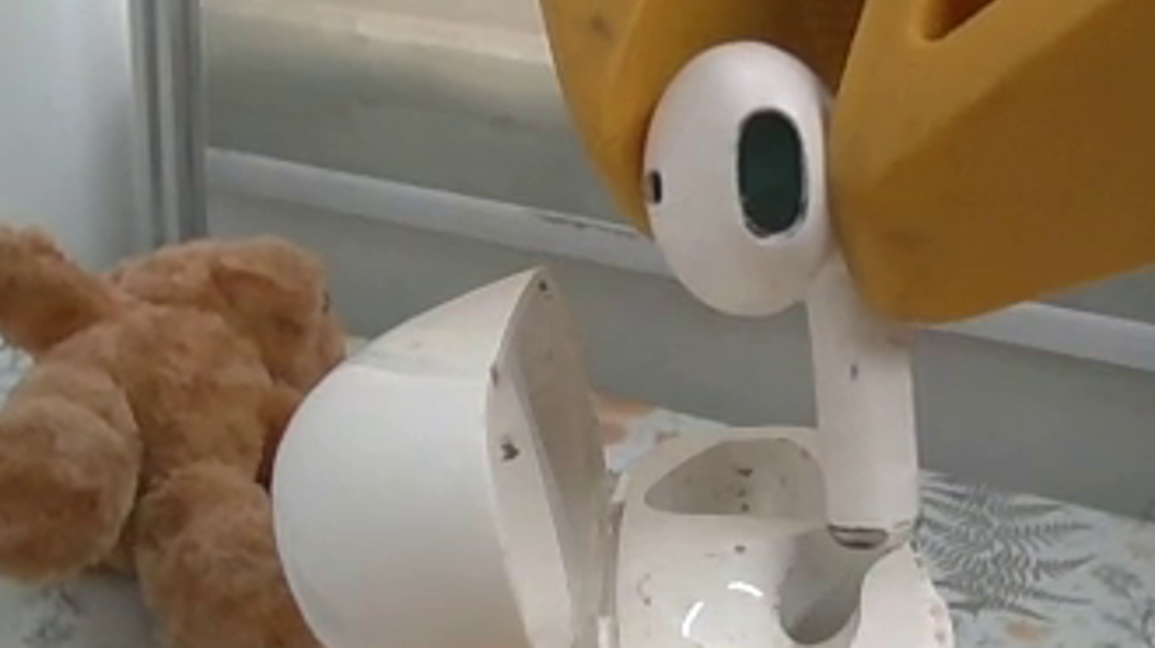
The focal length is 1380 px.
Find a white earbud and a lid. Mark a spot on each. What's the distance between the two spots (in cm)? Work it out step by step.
White earbud: at (736, 134), depth: about 7.6 cm
Lid: at (442, 481), depth: about 7.5 cm
Gap in the image plane: about 2.5 cm
Depth gap = 7.6 - 7.5 = 0.1 cm
Distance = sqrt(gap in the image plane^2 + depth gap^2) = sqrt(2.5^2 + 0.1^2) = 2.5 cm
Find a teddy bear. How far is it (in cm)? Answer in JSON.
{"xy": [124, 457], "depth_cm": 48.3}
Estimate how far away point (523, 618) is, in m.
0.075
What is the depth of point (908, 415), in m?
0.086
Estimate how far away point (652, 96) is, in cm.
8.5
